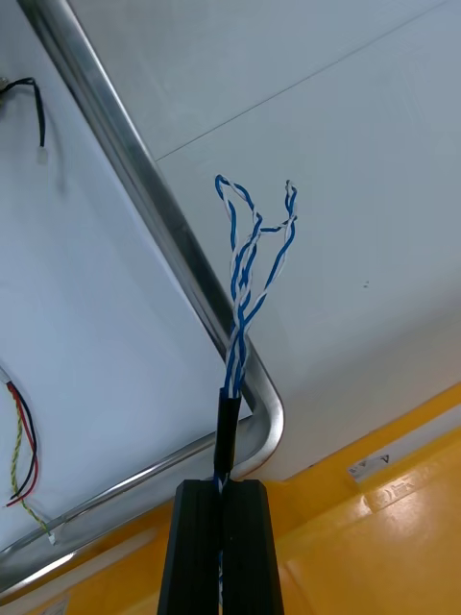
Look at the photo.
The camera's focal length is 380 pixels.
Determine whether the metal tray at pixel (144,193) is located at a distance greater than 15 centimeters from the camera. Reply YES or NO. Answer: YES
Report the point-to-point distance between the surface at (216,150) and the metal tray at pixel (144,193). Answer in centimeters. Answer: Best guess: 6.2 centimeters.
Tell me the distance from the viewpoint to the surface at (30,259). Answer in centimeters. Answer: The camera is 24.0 centimeters from the surface at (30,259).
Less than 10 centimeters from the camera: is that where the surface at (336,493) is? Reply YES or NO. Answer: NO
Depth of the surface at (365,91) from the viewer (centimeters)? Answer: I'd estimate 24.6 centimeters.
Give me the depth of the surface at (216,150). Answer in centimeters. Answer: Roughly 24.3 centimeters.
